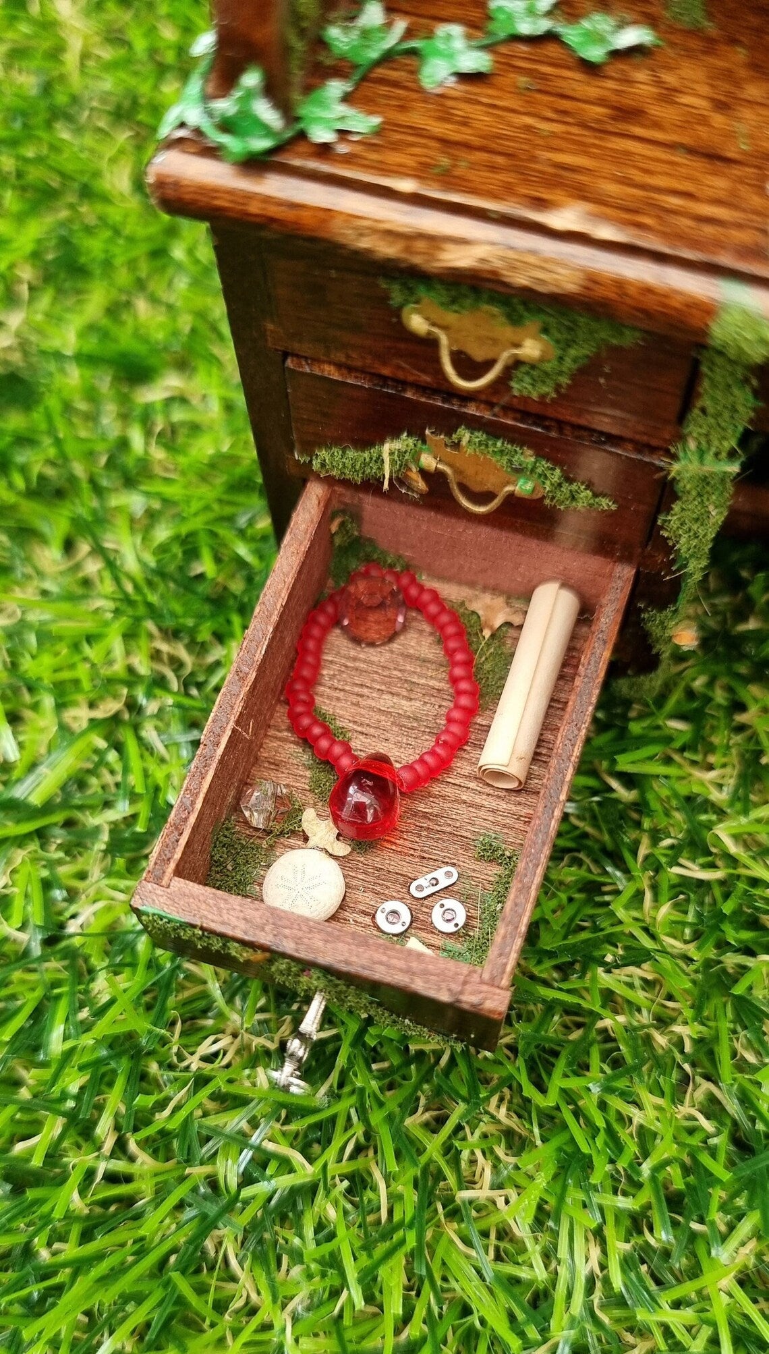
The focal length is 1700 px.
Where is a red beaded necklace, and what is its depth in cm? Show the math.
Location: (375, 770)
Opposite edges: (359, 838), (405, 570)
Size in pixels = sqrt((405 - 359)**2 + (838 - 570)**2) = 272 px
Physical size ~ 2.4 cm
Depth = focal length * physical size / size in pixels = 1700 * 2.4 / 272 = 15.0 cm
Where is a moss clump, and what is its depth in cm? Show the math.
Location: (411, 458)
Opposite edges: (313, 469), (608, 498)
Size in pixels = sqrt((608 - 313)**2 + (498 - 469)**2) = 296 px
Physical size ~ 2.5 cm
Depth = focal length * physical size / size in pixels = 1700 * 2.5 / 296 = 14.4 cm
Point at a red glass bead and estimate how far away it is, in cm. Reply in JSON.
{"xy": [367, 799], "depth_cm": 14.7}
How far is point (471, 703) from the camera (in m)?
0.153
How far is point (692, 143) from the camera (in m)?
0.123
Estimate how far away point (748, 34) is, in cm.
12.9
